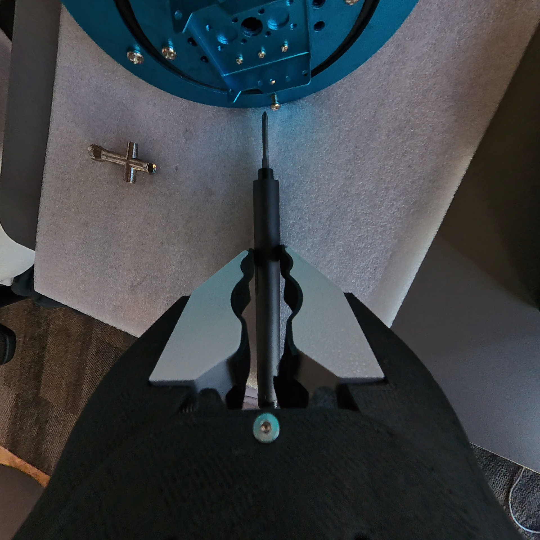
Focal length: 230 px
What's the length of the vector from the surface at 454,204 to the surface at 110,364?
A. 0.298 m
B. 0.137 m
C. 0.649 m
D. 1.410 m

D

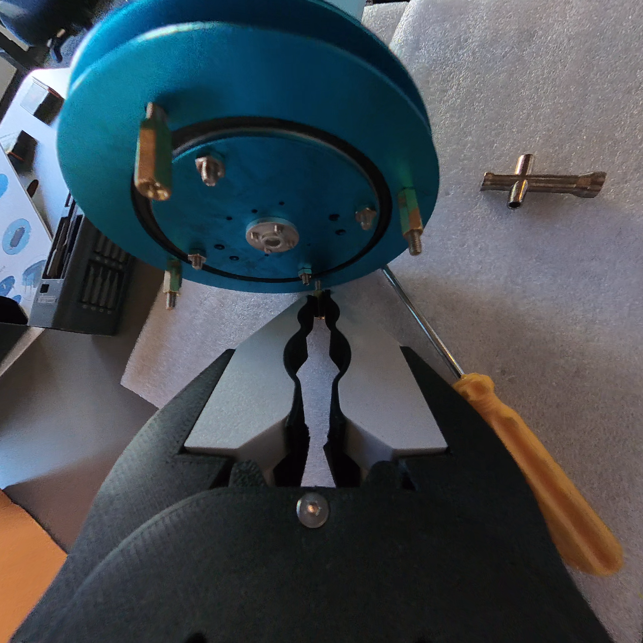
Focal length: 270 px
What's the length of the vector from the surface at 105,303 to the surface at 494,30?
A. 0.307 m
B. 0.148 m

A

